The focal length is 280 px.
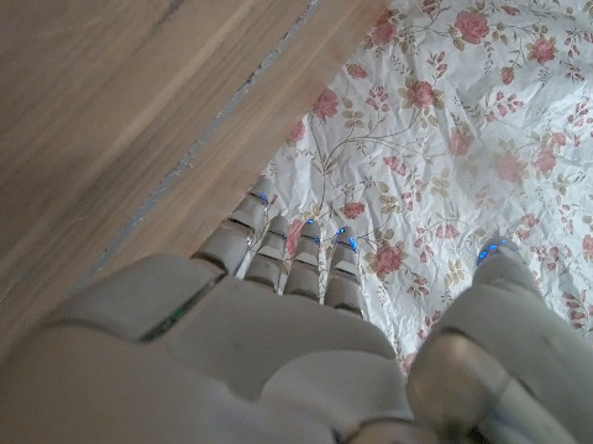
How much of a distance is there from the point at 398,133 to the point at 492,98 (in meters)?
0.22

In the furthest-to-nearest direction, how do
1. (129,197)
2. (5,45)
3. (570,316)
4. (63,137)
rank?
(570,316), (129,197), (63,137), (5,45)

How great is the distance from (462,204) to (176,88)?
0.57 metres

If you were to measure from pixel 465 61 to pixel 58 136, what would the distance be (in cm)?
70.1

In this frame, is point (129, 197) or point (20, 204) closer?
point (20, 204)

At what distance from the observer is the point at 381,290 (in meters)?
0.55

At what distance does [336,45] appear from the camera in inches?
17.97

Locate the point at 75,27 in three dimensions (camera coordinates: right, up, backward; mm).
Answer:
(-92, 76, -134)

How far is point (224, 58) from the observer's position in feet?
0.76

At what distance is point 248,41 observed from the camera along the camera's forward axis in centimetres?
24.6

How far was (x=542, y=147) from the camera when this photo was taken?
21.95 inches

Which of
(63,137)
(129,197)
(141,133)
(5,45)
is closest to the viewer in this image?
(5,45)

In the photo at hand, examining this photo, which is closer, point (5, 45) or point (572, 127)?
point (5, 45)

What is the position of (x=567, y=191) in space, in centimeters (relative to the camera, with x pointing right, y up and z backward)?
(61.7, 6.4, -55.5)

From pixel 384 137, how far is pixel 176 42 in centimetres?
46.1

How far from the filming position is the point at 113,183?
8.48 inches

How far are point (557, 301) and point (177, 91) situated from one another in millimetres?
771

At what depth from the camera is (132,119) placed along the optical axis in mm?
194

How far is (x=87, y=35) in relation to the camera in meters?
0.14

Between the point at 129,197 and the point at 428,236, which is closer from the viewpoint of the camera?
the point at 129,197

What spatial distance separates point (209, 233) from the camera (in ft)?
1.65

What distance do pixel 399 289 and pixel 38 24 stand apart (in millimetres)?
562

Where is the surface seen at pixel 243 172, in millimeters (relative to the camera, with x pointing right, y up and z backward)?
(-79, 72, -454)
